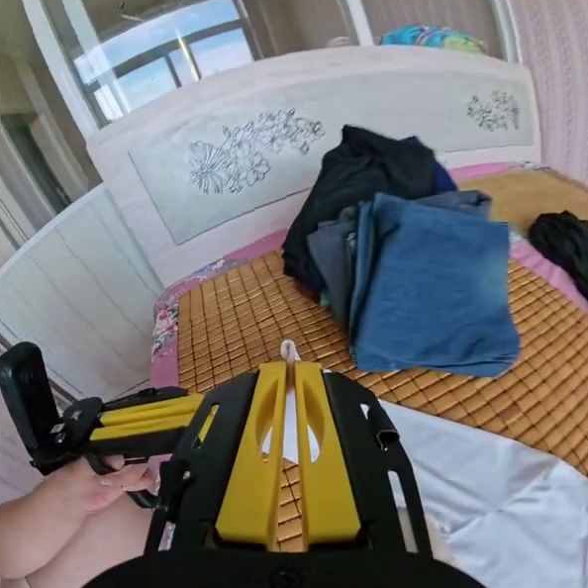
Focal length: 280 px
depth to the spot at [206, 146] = 794 millimeters
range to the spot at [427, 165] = 443 millimeters
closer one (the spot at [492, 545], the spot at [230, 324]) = the spot at [492, 545]
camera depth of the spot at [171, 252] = 897 millimeters
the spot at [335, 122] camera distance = 857 millimeters
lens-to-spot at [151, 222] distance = 838 millimeters
